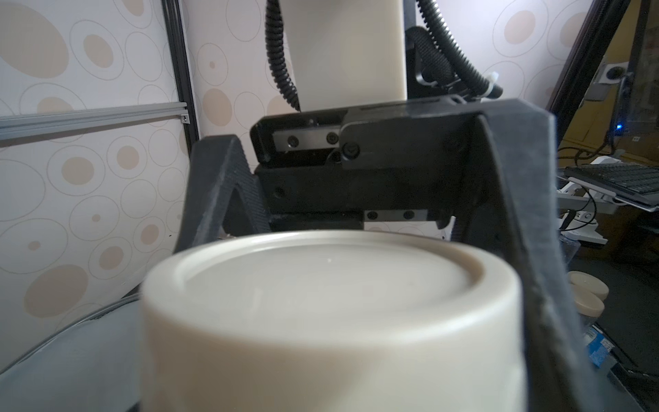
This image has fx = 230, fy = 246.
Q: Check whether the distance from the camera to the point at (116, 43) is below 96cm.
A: Yes
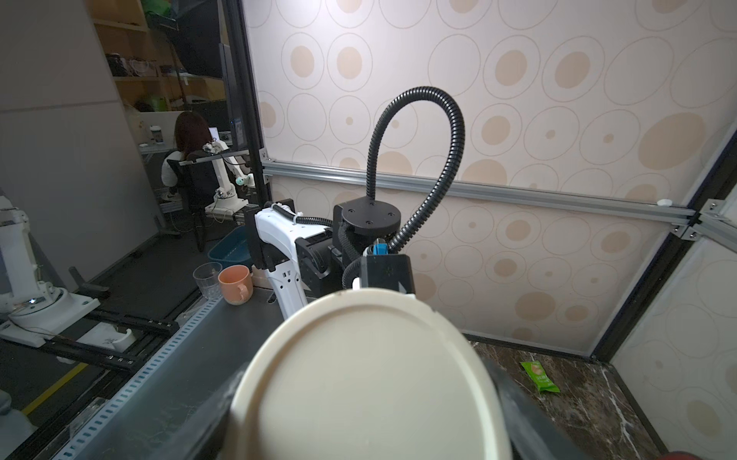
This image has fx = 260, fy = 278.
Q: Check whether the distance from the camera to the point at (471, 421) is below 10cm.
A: Yes
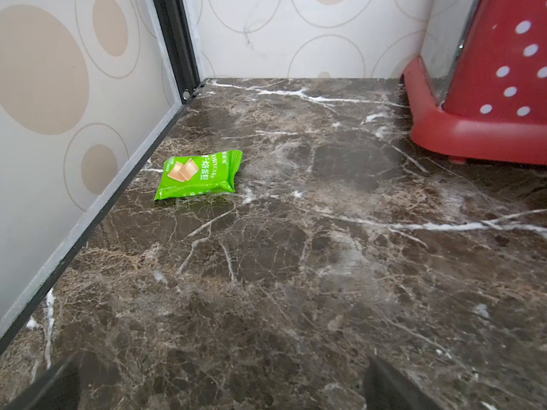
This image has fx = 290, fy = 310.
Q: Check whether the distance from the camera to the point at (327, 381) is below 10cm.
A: No
